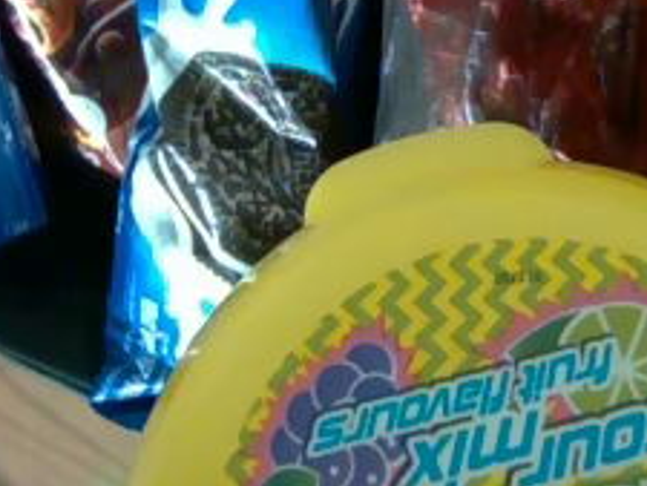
sensor-to-pixel (636, 150) distance (meters) = 0.138
depth to pixel (516, 355) (meters) = 0.070
3D distance between pixel (613, 125) and pixel (516, 355) (meters) = 0.076
depth reading for pixel (452, 294) (meters) = 0.072
pixel (613, 125) compared to pixel (291, 441), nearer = pixel (291, 441)
pixel (590, 415) distance from lens (meters) = 0.067
distance pixel (590, 415) to pixel (452, 294) (meters) = 0.014
